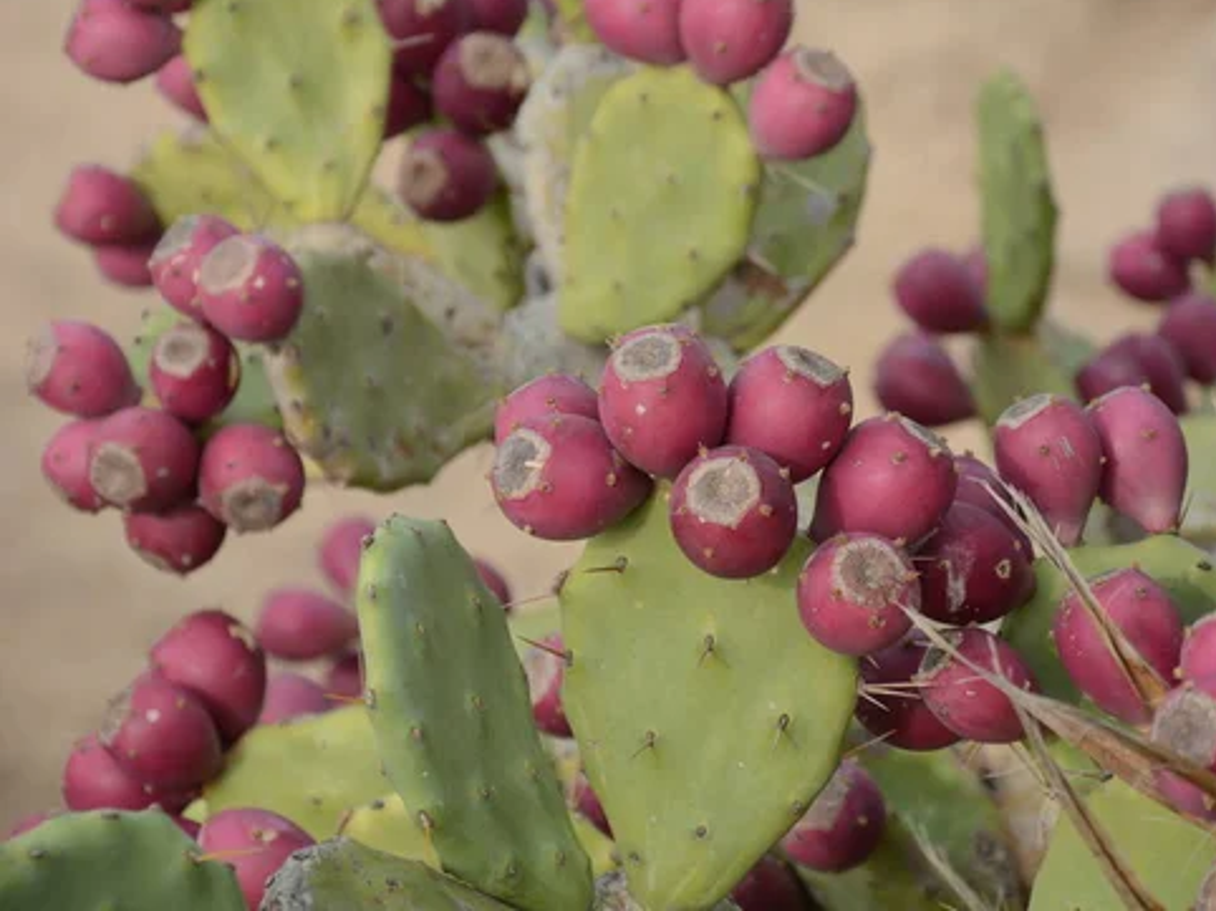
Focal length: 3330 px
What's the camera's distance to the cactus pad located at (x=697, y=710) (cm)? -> 108.5 centimeters
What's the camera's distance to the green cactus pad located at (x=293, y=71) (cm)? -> 151.6 centimeters
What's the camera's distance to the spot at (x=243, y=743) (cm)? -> 138.7 centimeters
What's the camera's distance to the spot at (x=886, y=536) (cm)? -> 104.0 centimeters
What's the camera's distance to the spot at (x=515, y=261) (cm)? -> 167.5 centimeters
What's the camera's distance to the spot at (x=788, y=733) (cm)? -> 107.2 centimeters
